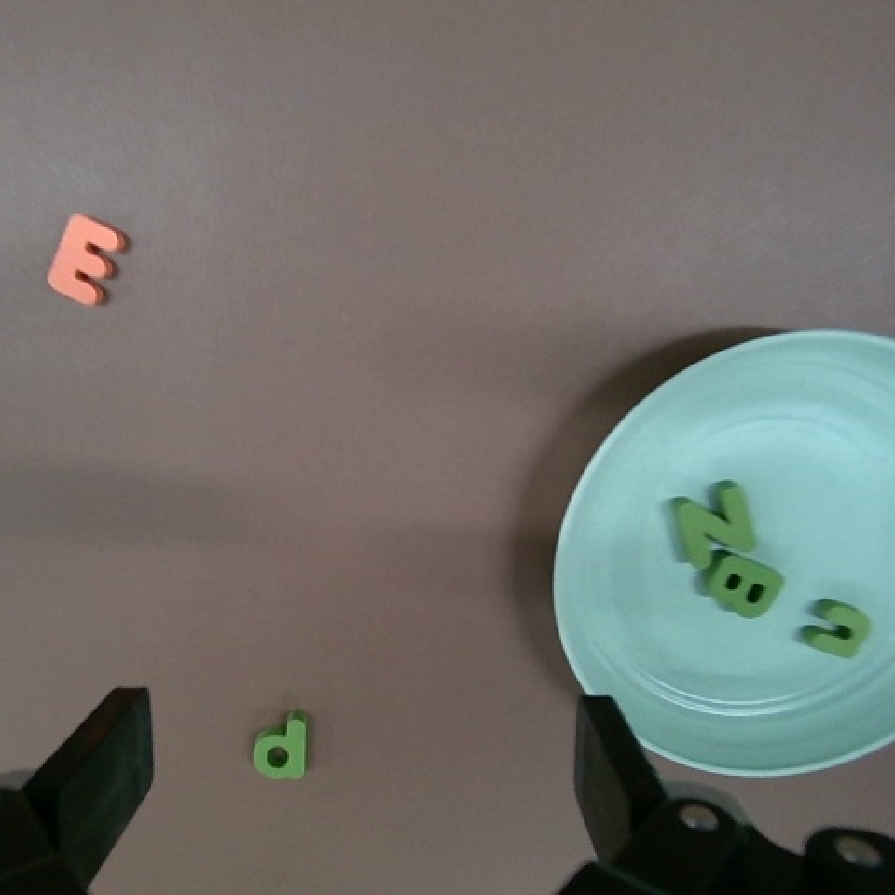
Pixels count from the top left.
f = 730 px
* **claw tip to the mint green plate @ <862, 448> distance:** 0.260 m
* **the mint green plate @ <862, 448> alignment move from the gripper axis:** 0.205 m to the right / 0.052 m up
